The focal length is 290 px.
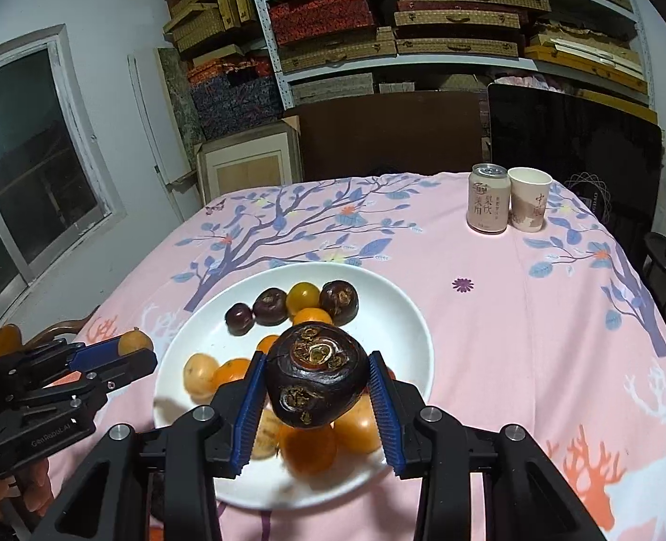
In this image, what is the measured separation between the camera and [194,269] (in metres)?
0.45

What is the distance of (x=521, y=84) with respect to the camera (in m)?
0.85

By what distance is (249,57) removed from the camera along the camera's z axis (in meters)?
1.47

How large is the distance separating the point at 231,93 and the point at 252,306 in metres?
1.52

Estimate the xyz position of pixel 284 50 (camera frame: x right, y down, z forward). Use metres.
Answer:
(-0.212, -1.035, 1.062)

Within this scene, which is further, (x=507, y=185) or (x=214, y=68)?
(x=214, y=68)

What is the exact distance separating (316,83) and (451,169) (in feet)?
2.40

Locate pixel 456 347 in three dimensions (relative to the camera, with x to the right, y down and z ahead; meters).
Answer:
(0.117, 0.071, 0.250)

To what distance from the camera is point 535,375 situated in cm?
19.9

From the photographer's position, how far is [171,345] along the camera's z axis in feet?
0.88

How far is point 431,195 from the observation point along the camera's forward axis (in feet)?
1.64

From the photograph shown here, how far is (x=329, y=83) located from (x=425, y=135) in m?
0.50

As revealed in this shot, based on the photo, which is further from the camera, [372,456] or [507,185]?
[507,185]

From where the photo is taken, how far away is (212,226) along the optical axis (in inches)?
22.64

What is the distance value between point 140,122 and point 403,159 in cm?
133.3

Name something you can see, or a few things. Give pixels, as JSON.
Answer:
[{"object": "dark water chestnut", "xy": [317, 375]}]

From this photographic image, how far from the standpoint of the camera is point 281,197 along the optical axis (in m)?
0.61
